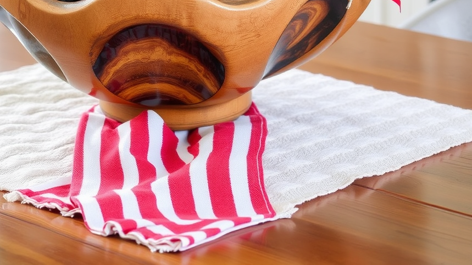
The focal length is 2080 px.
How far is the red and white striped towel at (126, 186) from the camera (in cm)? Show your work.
Endpoints: (8, 195), (268, 195)
True size ≈ 21.9 cm
Size in the image = 268 - 8 = 260 px
Distance from the camera = focal length · true size / size in the image = 2080 · 21.9 / 260 = 175.2 cm
